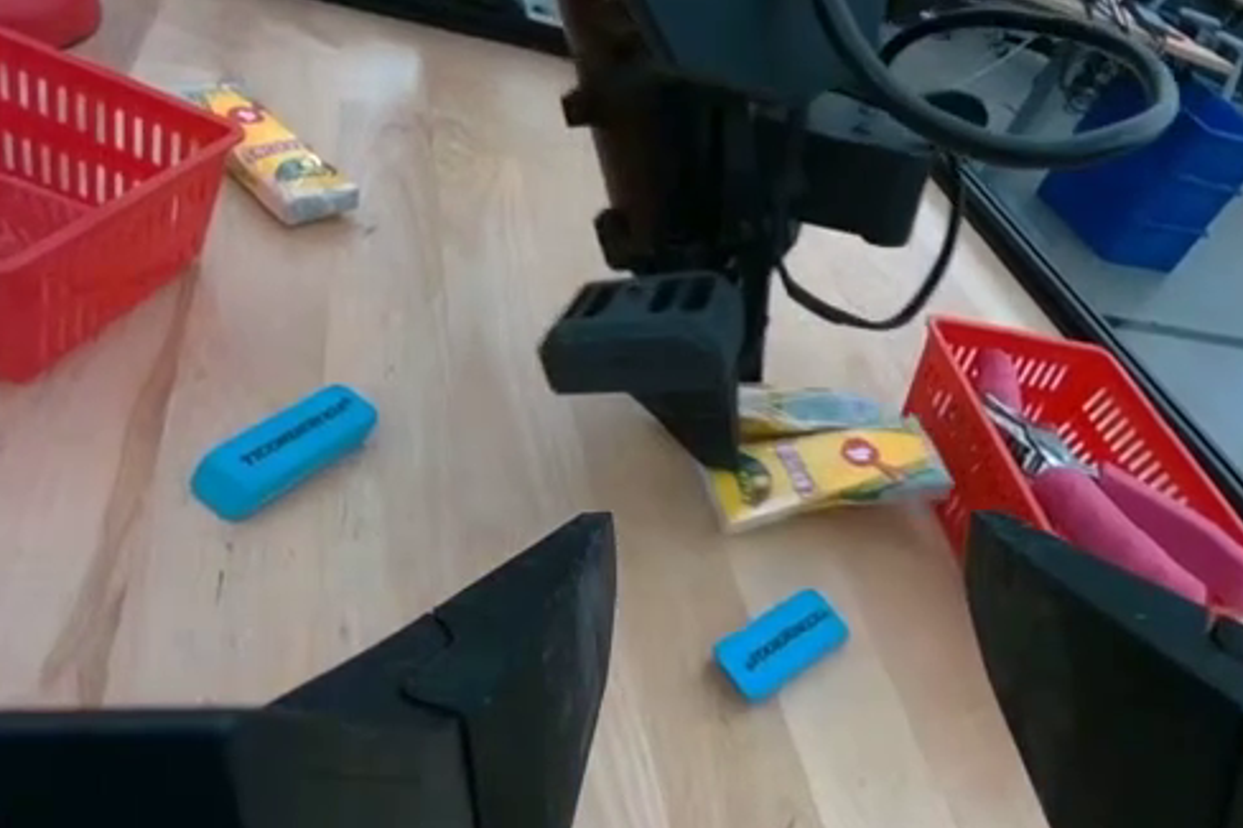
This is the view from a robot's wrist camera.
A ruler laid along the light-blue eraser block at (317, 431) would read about 5.8 centimeters.
